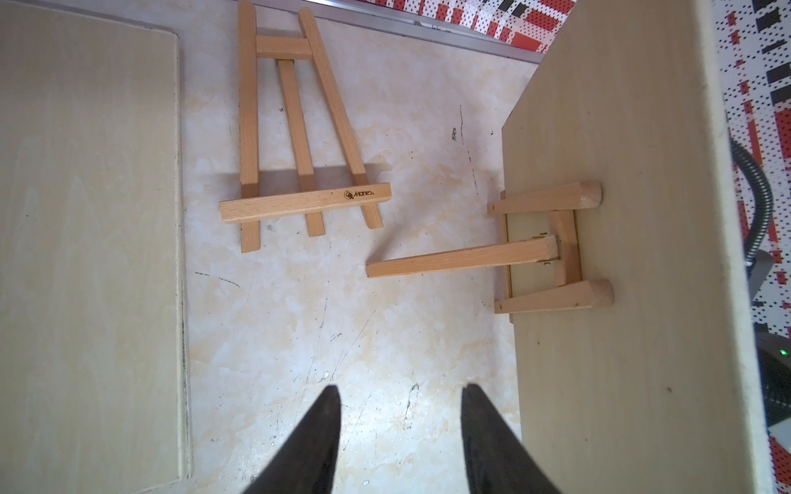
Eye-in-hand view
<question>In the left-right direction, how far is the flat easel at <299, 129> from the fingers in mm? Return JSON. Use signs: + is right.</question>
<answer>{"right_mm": -128}</answer>
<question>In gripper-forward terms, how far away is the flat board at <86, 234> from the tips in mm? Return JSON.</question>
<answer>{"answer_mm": 191}</answer>
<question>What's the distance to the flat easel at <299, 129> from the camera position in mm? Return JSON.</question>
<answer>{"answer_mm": 356}</answer>
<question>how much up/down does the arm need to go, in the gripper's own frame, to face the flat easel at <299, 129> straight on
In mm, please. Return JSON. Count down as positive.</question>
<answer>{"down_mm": -51}</answer>
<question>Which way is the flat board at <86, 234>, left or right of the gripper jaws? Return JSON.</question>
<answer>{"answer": "left"}</answer>
